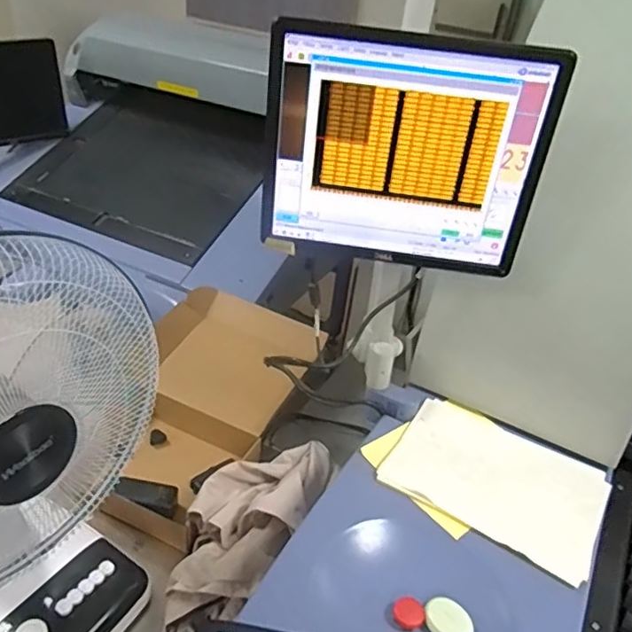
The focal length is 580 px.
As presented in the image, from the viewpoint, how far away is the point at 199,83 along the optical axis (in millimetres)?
1991

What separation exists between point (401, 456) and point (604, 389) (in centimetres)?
33.4

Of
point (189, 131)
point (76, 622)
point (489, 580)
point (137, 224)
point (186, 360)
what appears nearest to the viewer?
point (489, 580)

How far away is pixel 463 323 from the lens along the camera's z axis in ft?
3.251

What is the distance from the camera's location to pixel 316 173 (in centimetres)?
80.8

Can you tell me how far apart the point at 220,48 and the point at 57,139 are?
631mm

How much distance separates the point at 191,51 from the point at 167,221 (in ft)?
2.271

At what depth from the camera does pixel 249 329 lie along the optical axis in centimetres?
143.0

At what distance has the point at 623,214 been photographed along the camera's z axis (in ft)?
2.867

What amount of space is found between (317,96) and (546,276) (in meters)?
0.456

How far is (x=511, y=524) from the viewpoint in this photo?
817 mm

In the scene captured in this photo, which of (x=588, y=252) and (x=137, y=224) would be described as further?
(x=137, y=224)

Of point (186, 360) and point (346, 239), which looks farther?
point (186, 360)

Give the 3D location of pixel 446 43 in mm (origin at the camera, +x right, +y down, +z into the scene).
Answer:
(160, -333, 723)

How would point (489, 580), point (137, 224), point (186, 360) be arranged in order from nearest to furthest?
point (489, 580)
point (186, 360)
point (137, 224)

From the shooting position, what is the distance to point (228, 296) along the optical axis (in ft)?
4.751

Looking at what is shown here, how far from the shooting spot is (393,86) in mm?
745

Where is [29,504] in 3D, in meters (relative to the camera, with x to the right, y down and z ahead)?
(-0.423, 0.279, 0.833)

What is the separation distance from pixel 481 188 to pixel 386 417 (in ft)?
1.366

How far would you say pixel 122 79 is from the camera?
1.996 meters

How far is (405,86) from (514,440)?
59.4 centimetres

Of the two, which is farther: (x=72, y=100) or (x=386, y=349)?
(x=72, y=100)

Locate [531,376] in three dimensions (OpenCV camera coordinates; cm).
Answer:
(35.9, 10.1, 96.6)
